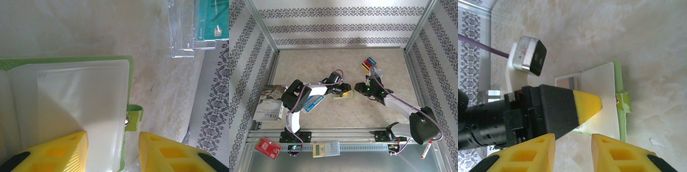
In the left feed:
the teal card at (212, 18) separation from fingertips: 22 centimetres.
